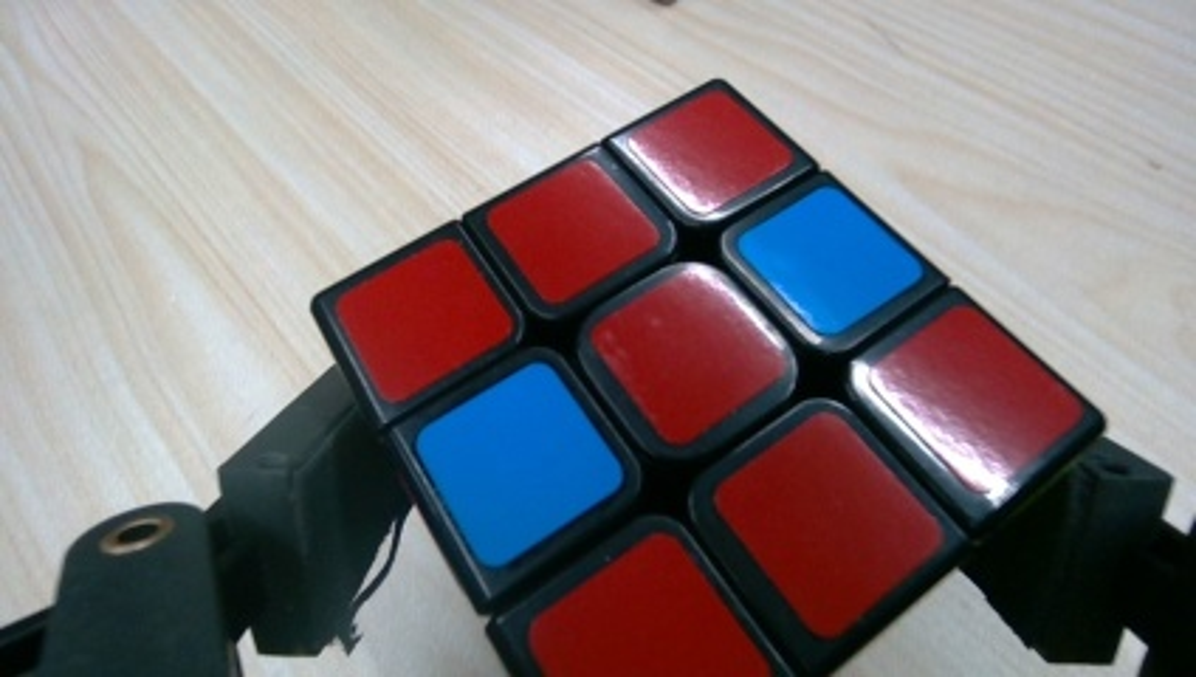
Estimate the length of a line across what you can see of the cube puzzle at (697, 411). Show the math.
Real span ≈ 5.9 cm
Edge pixels: (447, 554), (943, 273)
Apparent span = √((943 − 447)² + (554 − 273)²) = 570 px
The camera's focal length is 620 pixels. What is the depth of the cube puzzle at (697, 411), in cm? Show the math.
Depth = focal length × real span / apparent span = 620 × 5.9 / 570 = 6.4 cm
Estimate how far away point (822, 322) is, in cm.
6.5
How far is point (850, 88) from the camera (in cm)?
20.3
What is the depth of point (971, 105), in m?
0.198
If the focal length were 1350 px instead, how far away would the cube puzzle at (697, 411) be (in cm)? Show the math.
Depth = focal length × real span / apparent span = 1350 × 5.9 / 570 = 14.0 cm
